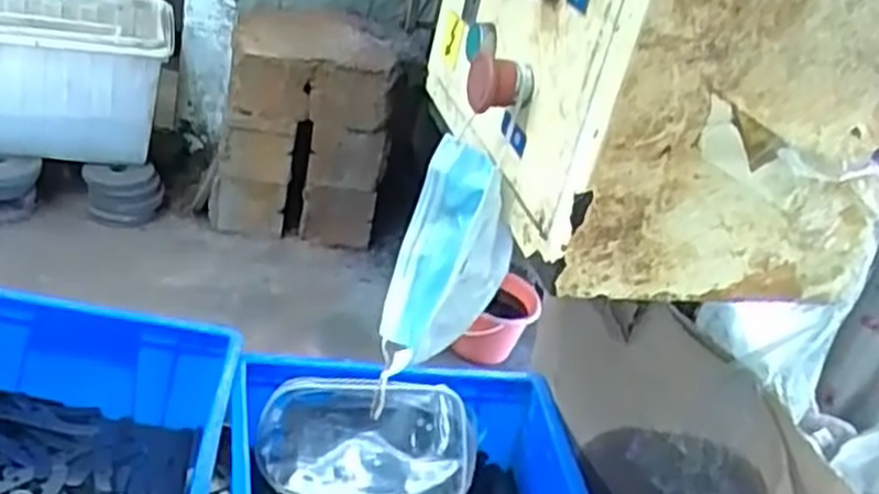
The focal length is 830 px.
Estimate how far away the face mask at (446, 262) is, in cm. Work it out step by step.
Edge pixels: (471, 144), (382, 390)
True span ~ 18.0 cm
Span in the image = sqrt((471 - 382)**2 + (390 - 144)**2) = 262 px
Depth = focal length * true span / span in the image = 830 * 18.0 / 262 = 57.0 cm
